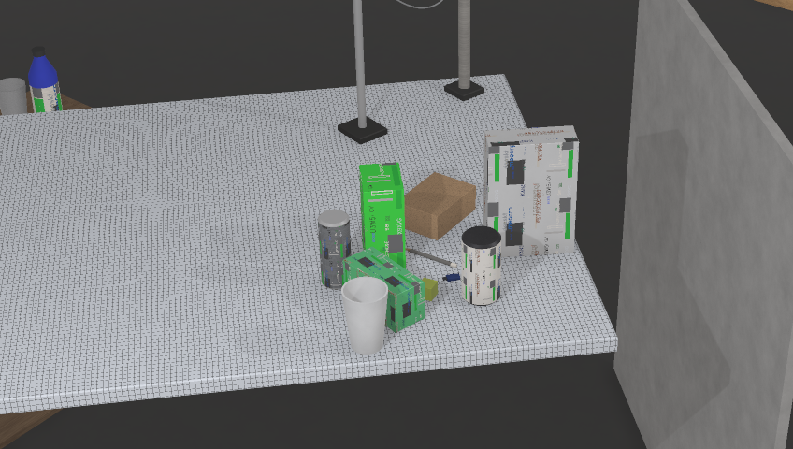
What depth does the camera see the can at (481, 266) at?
2.48 m.
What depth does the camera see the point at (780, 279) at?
2.51 m.
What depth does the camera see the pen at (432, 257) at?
2.64 m.
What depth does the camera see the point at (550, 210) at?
2.60 m.
